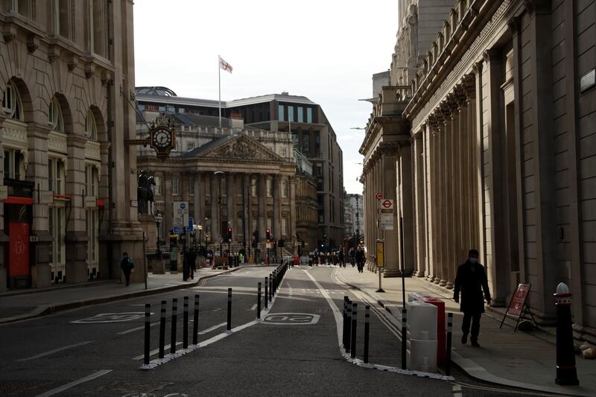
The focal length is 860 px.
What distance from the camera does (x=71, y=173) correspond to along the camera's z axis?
36.3 meters

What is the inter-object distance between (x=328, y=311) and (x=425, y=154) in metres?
19.1

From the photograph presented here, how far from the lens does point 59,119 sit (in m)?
36.0

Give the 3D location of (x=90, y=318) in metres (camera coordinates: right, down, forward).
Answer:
(-5.34, 3.09, 22.27)

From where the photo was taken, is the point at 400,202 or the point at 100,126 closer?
the point at 100,126

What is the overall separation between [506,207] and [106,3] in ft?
78.9

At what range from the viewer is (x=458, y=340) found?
16484 mm

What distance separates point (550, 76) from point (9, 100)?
2055 centimetres

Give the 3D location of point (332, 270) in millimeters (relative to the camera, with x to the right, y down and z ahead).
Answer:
(3033, 6261, 75688)

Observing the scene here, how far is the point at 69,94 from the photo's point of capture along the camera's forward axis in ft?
118

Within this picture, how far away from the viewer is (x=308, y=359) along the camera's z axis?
534 inches

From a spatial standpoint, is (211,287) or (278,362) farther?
(211,287)

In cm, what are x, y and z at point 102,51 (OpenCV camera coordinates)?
(-904, -679, 3997)

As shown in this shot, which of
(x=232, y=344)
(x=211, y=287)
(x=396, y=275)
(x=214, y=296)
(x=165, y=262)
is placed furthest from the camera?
(x=165, y=262)

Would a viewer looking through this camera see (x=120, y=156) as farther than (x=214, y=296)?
Yes

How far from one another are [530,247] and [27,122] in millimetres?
20091

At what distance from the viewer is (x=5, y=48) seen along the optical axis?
30172mm

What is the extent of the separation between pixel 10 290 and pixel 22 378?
20.3 metres

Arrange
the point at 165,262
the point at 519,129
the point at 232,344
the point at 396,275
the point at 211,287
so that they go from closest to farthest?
the point at 232,344 < the point at 519,129 < the point at 211,287 < the point at 396,275 < the point at 165,262

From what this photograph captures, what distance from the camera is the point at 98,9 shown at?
3997cm

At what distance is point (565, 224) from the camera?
59.0 ft

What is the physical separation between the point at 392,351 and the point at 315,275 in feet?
149

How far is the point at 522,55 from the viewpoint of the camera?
20516 mm
